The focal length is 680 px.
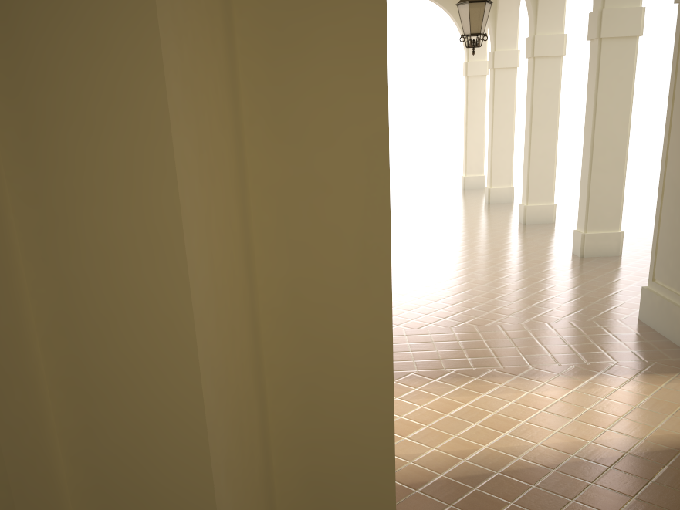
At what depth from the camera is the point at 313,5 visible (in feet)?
6.95

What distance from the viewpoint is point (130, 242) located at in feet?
4.07

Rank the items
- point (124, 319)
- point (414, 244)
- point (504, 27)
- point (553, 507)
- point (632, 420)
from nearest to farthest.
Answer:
point (124, 319) → point (553, 507) → point (632, 420) → point (414, 244) → point (504, 27)

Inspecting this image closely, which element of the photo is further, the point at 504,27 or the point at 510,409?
the point at 504,27

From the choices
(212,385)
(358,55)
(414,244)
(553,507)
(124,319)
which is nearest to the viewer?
(124,319)

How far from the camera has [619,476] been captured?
4.81 metres

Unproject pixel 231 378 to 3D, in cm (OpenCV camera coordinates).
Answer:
(-27, 30, 164)

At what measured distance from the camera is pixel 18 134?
120 centimetres

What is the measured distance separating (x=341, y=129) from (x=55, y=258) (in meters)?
1.15

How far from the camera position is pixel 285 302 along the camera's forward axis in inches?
90.3

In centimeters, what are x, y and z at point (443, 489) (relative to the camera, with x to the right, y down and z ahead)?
(75, 170, 473)

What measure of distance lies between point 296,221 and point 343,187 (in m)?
0.19

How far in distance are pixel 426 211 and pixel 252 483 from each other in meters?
17.1

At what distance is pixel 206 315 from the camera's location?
139cm

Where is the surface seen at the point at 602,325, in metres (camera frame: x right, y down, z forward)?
(3.23, 0.88, 8.30)

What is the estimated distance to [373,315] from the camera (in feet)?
7.56

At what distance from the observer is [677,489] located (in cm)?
461

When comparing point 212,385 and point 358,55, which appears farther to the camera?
point 358,55

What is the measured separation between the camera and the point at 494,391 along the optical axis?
6452 mm

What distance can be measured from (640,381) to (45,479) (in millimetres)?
6407

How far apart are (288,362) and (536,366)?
17.3 ft

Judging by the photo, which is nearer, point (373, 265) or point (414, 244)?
point (373, 265)

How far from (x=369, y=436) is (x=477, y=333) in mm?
6043
